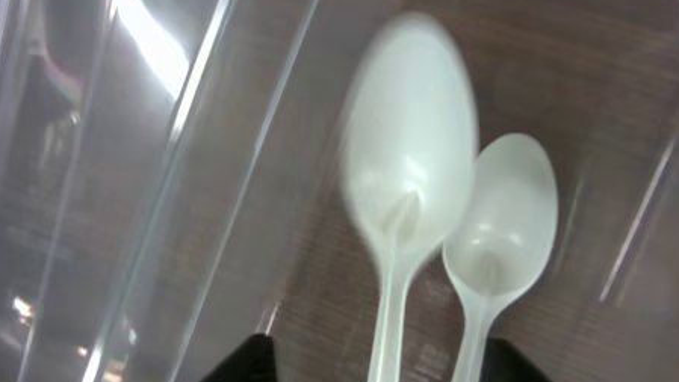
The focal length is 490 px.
Query: After a 20 centimetres push forward along its pointing axis, is the end effector still shy of the white spoon near [410, 130]? Yes or no?
Result: no
Query: am i left of the white spoon near [410, 130]
Yes or no?
Result: yes
Query: What up/down adjustment of the end effector, in its own frame, centers it on the white spoon near [410, 130]?
Result: up: 1.2 centimetres
